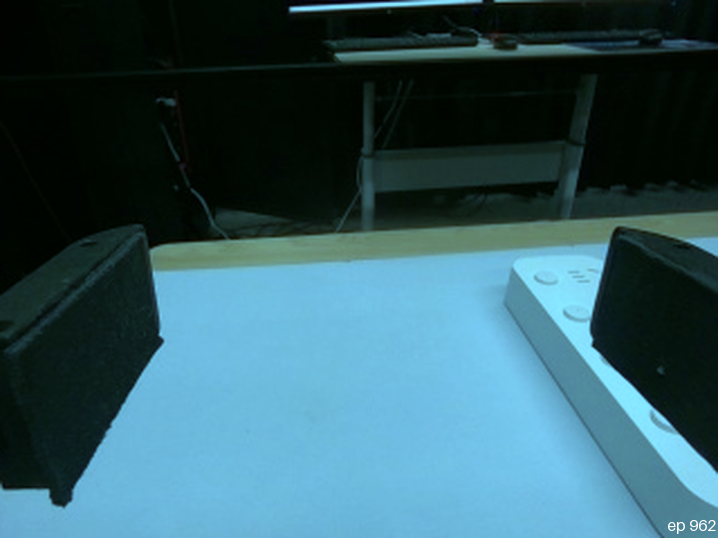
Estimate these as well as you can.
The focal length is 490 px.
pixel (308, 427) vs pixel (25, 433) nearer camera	pixel (25, 433)
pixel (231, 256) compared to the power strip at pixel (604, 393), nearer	the power strip at pixel (604, 393)
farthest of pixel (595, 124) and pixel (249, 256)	pixel (595, 124)
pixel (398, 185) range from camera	192.2 centimeters
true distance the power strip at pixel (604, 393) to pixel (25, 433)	25.0 centimeters
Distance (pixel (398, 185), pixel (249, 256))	149.7 centimeters
